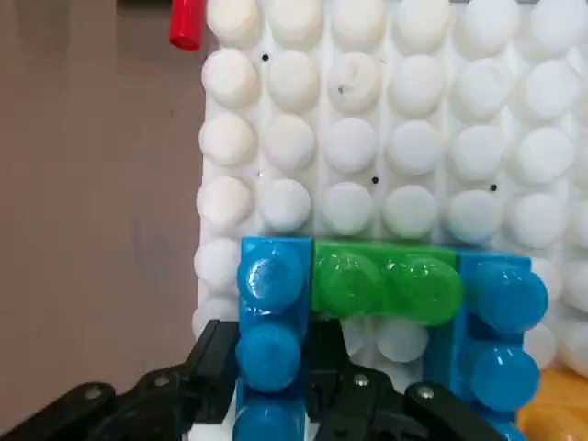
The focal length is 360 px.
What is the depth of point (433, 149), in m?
0.173
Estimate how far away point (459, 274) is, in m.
0.154
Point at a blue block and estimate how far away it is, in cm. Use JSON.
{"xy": [267, 303], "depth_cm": 12.5}
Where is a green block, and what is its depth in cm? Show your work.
Pixel: (385, 281)
Endpoints: (311, 275), (463, 289)
Apparent span = √((463 - 311)² + (289 - 275)²) = 153 px
Actual span ≈ 6.0 cm
Distance = focal length · actual span / apparent span = 360 · 6.0 / 153 = 14.1 cm
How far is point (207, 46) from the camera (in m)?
0.212
